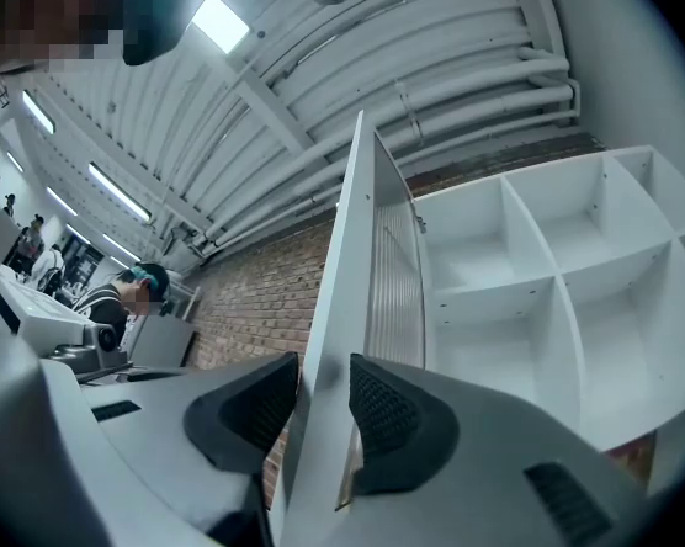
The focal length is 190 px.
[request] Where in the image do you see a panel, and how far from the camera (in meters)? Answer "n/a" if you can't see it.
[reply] (343, 312), 0.128 m
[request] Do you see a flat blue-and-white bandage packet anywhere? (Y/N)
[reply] N.
